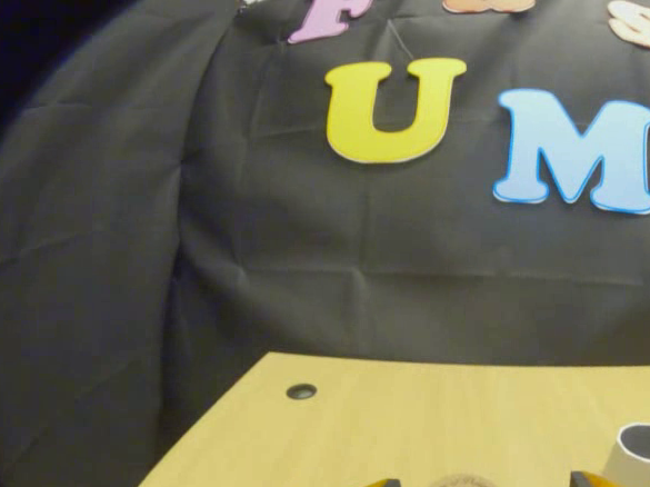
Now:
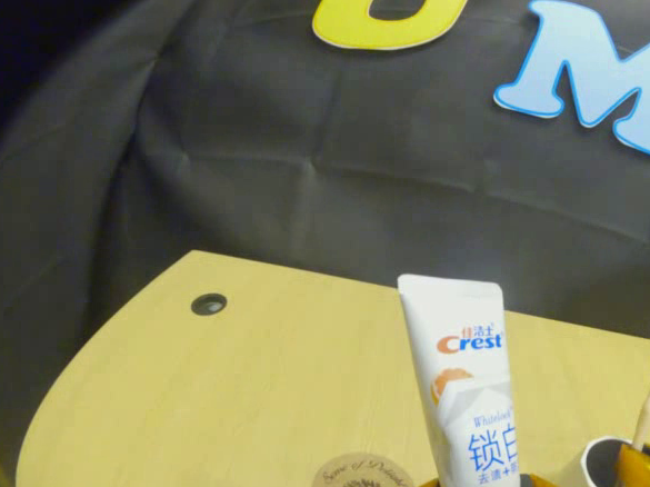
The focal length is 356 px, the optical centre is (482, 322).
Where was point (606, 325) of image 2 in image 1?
[628, 362]
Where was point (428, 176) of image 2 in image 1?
[457, 269]
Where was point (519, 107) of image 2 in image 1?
[515, 198]
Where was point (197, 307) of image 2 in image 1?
[291, 394]
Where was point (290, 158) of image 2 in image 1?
[340, 268]
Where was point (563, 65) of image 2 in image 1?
[539, 152]
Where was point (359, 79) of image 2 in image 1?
[381, 195]
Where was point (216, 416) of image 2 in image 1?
[336, 467]
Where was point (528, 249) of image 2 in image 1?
[549, 313]
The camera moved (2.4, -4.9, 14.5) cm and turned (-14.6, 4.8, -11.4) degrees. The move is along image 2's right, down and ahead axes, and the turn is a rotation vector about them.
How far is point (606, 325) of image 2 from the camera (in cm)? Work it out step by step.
Match in image 1: (628, 362)
Lens distortion: too large to triangulate
Estimated depth ≈ 75.5 cm
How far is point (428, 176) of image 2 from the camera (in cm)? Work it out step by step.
Match in image 1: (457, 269)
Lens distortion: too large to triangulate
Estimated depth ≈ 59.5 cm
